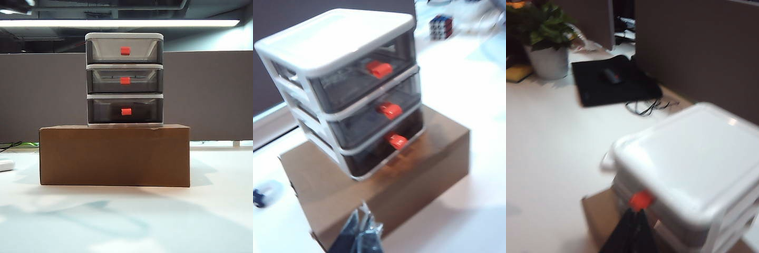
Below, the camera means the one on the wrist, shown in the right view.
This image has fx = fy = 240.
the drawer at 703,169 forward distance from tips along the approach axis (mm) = 120
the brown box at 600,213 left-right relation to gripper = left
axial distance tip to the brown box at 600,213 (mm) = 178
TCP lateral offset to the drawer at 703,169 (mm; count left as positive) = -51
